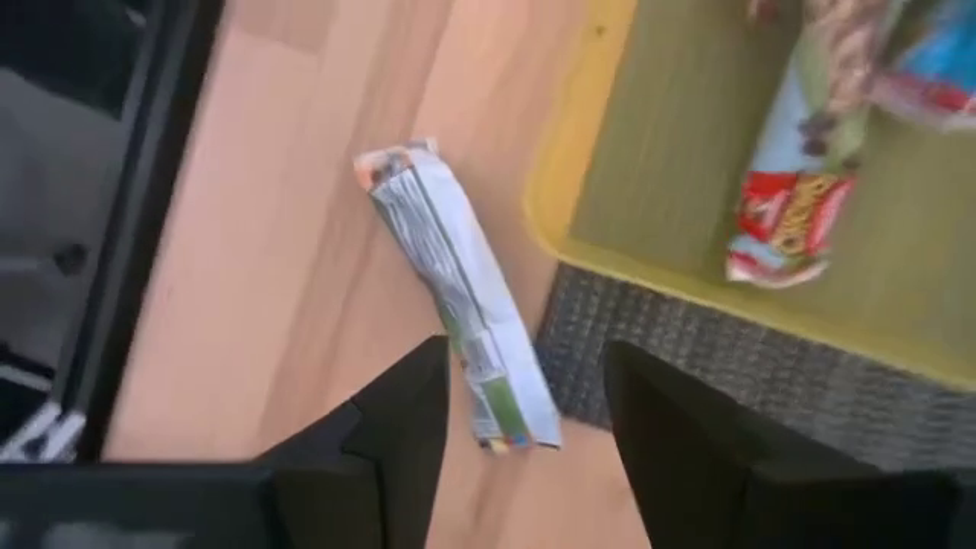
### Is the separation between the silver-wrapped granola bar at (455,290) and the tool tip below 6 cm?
no

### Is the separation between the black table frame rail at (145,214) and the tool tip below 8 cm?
no

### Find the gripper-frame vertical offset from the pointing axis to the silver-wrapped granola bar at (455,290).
down: 2.4 cm

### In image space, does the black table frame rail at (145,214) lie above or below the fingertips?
above

